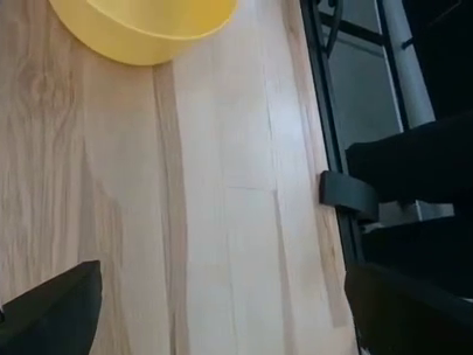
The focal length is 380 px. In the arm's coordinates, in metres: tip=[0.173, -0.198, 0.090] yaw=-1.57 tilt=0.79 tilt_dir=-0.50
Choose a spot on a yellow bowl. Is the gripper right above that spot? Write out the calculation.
Yellow bowl: at (138, 30)
Going straight down, the gripper lands at: (127, 308)
Error right in the picture ≈ -0.018 m, ignoring height (the point only appears right of the landing spot because of the viewpoint)
Error up in the picture ≈ 0.131 m
Picture right, in the arm's axes = (cos(yaw), sin(yaw)) = (cos(-1.57), sin(-1.57)) = (0.001, -1.000)
Picture up, in the arm's axes = (-sin(yaw), cos(yaw)) = (1.000, 0.001)
Move = error right * picture right + error up * picture up = -0.018 * (0.001, -1.000) + 0.131 * (1.000, 0.001) = (0.131, 0.018) m
Target = tip + move = (0.173, -0.198) + (0.131, 0.018) = (0.304, -0.180) m
Length of the move = sqrt(0.131^2 + 0.018^2) = 0.132 m
Lined up (within 0.02 m)? 0.132 >= 0.02, so no
